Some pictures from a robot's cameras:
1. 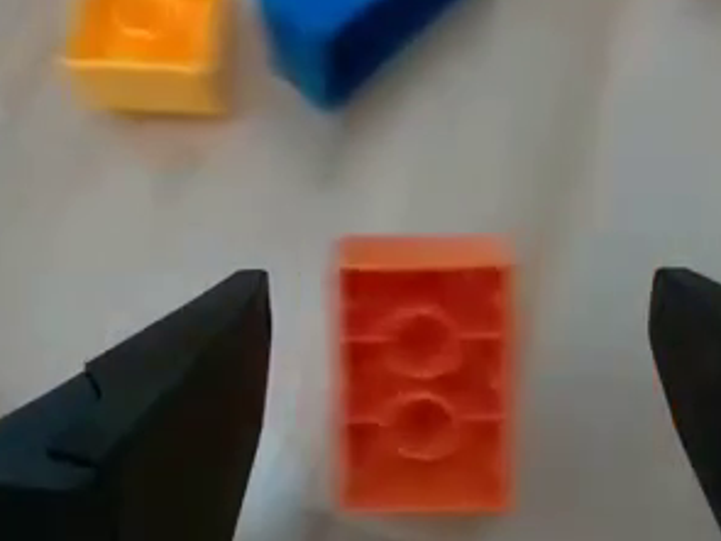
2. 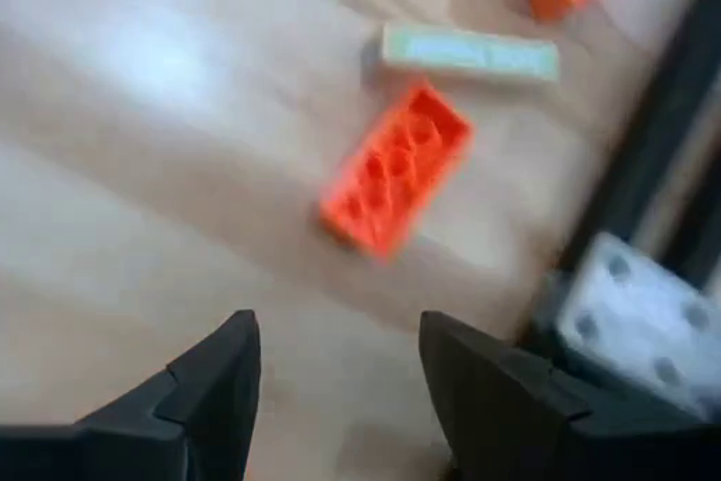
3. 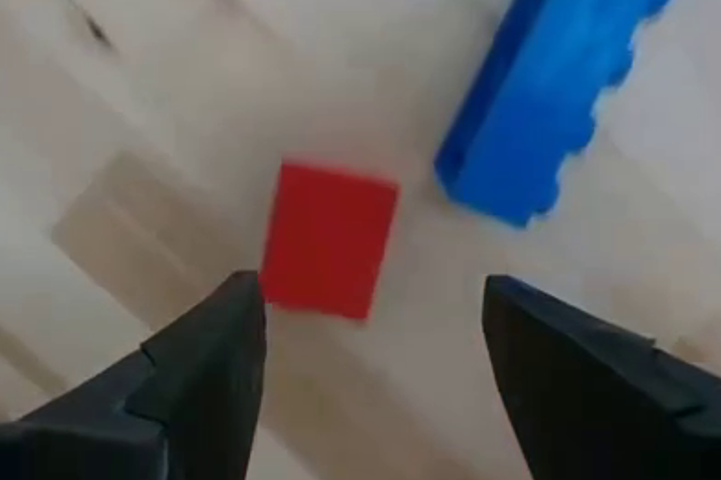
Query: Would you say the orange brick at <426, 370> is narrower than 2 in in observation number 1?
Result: Yes
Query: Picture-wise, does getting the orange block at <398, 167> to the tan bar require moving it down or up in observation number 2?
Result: up
